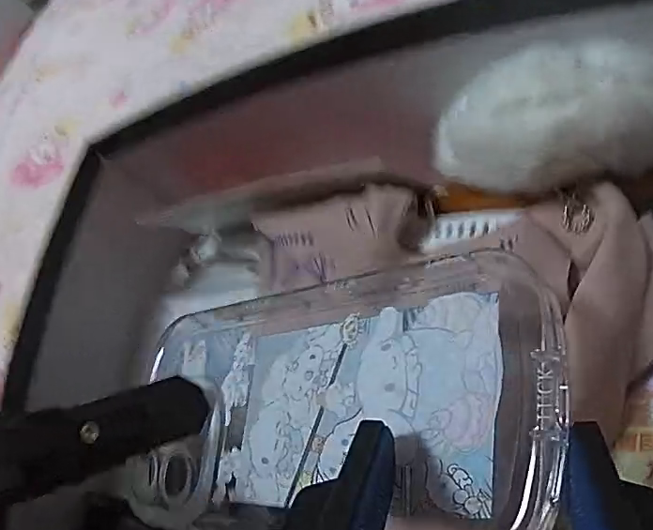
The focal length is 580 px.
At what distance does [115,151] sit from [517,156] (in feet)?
0.68

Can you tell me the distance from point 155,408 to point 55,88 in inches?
23.61

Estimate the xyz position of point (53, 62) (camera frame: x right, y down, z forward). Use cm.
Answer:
(-37.1, -25.8, 66.9)

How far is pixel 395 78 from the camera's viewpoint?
8.00 inches

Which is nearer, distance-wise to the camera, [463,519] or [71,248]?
[463,519]

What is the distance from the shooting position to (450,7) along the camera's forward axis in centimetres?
17.2

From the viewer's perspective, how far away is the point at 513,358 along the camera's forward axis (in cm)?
12.6

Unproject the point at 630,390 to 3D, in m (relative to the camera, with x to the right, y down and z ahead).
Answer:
(0.083, 0.035, 0.142)

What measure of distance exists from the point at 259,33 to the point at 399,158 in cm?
26.2

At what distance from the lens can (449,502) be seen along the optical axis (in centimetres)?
11.9

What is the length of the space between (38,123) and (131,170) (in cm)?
40.3

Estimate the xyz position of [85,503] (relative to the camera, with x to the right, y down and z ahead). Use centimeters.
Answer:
(-12.5, 11.1, 25.1)

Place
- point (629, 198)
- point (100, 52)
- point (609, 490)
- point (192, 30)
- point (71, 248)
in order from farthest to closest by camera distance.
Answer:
1. point (100, 52)
2. point (192, 30)
3. point (71, 248)
4. point (629, 198)
5. point (609, 490)

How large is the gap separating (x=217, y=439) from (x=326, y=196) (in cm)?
10.4

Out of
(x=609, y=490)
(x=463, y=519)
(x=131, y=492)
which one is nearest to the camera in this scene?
(x=609, y=490)

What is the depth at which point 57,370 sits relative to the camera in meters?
0.26

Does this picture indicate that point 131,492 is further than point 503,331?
Yes

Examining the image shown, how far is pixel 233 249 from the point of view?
295 mm

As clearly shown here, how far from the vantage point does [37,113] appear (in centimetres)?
61.3

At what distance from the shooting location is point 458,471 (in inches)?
4.73

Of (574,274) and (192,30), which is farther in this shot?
(192,30)

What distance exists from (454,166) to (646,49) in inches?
3.03

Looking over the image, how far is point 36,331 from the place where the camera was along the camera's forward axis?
0.826 ft
